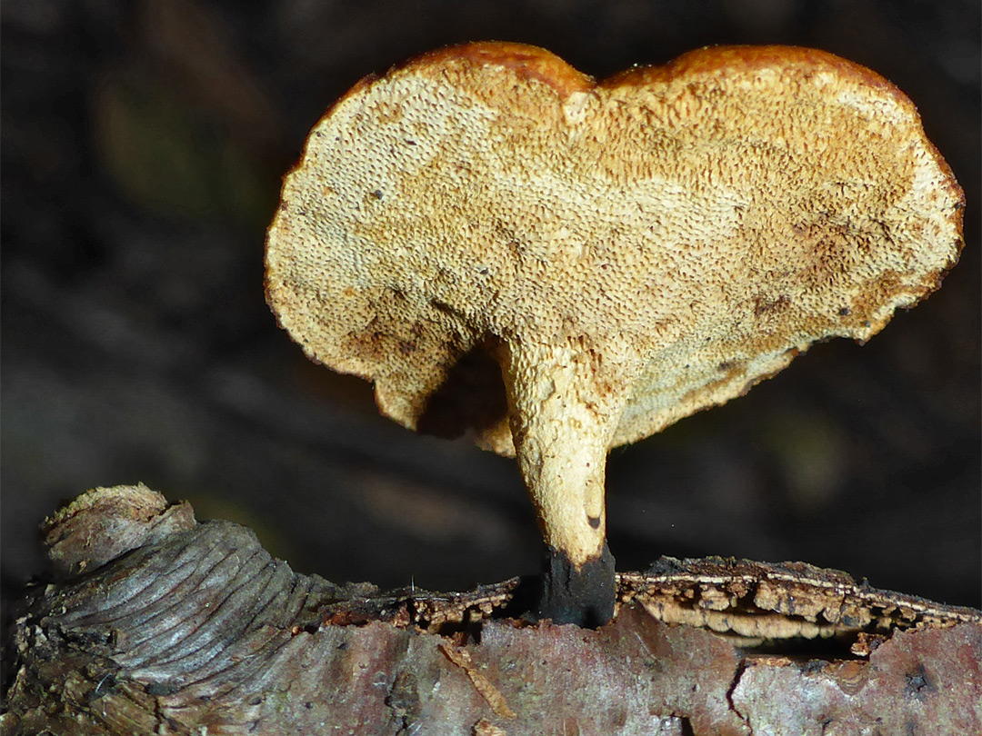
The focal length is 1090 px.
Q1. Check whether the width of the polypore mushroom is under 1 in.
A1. no

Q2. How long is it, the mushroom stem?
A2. about 0.9 in

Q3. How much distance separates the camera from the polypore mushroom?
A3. about 3.2 in

